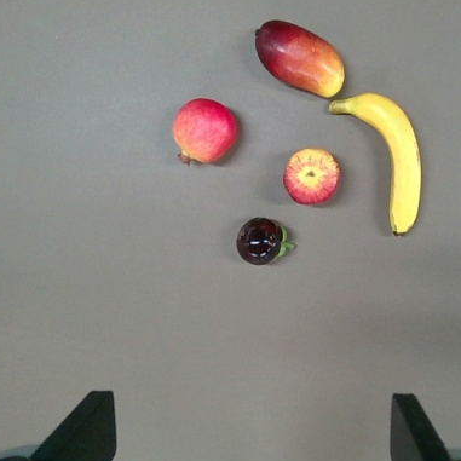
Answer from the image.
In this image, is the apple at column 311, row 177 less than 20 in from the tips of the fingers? yes
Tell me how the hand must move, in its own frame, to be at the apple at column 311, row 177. right: 1.8 in, then up: 4.1 in, then forward: 16.2 in
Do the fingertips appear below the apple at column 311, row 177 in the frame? yes
